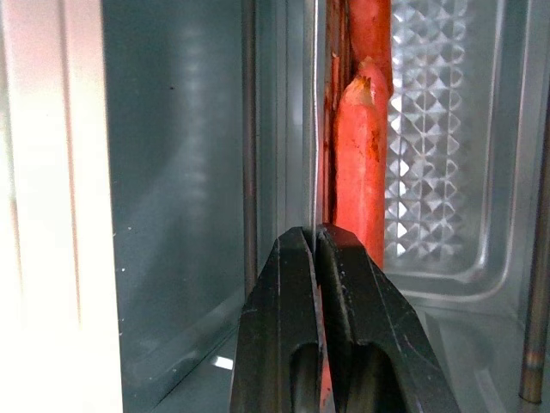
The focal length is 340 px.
Prompt: Judge whether the spot at pixel (318, 96) lies more than 200 mm away from the camera.
Response: no

Prompt: Judge whether the spot at pixel (409, 232) lies more than 200 mm away from the camera.
Response: yes

Prompt: Judge whether the spot at pixel (355, 239) lies more than 60 mm away from the camera.
Response: yes

